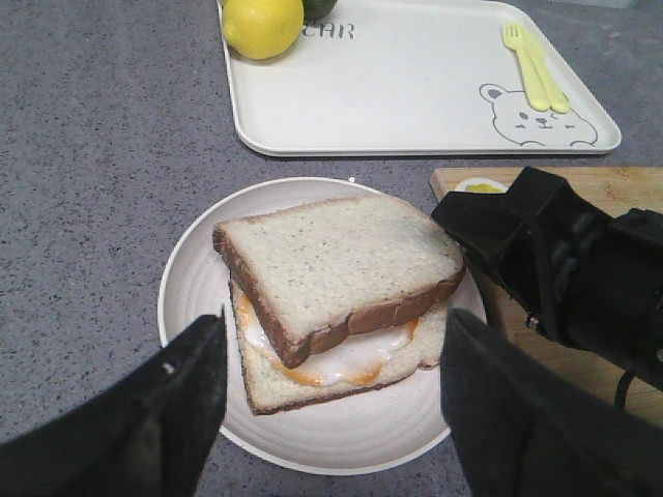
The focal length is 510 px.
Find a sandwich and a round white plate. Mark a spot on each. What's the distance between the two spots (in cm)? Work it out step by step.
Sandwich: at (342, 282), depth ~ 28.6 cm
Round white plate: at (369, 432), depth ~ 28.4 cm
Gap across the image ~ 8.4 cm
Depth gap = 28.6 - 28.4 = 0.2 cm
Distance = sqrt(gap across the image**2 + depth gap**2) = sqrt(8.4**2 + 0.2**2) = 8.4 cm
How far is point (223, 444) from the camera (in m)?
0.269
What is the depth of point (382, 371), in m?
0.292
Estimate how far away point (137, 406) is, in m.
0.075
